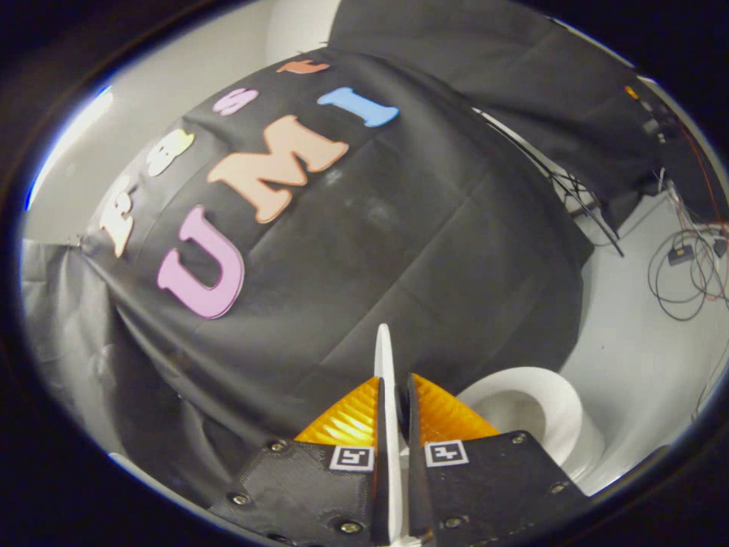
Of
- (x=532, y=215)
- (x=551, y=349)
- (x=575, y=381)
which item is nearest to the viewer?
(x=575, y=381)

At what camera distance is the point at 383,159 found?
0.68 metres

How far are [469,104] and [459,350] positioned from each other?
1077 mm

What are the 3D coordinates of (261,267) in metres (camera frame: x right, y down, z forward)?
(-0.283, -0.022, 0.642)

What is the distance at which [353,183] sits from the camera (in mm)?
666

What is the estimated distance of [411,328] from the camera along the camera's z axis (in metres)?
0.64

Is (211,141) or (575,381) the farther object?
(211,141)

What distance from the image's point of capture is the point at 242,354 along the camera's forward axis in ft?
2.05

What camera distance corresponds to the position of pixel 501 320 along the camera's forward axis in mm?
631

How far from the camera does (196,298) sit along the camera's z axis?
0.64m

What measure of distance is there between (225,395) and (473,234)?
0.93 metres

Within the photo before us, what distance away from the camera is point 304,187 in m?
0.65

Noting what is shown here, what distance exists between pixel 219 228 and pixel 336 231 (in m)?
0.35

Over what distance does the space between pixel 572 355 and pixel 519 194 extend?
660 millimetres

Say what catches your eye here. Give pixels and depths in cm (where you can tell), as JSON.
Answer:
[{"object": "pale floor", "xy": [637, 357]}, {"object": "toilet seat", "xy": [544, 403]}, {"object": "black cloth wall", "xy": [386, 251], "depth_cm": 65.5}, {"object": "toilet lid", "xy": [384, 357]}]

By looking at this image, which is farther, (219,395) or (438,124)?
(438,124)

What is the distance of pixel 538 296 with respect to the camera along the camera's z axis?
63.6cm

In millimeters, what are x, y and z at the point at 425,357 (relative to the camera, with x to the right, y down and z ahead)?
(163, 263, 629)
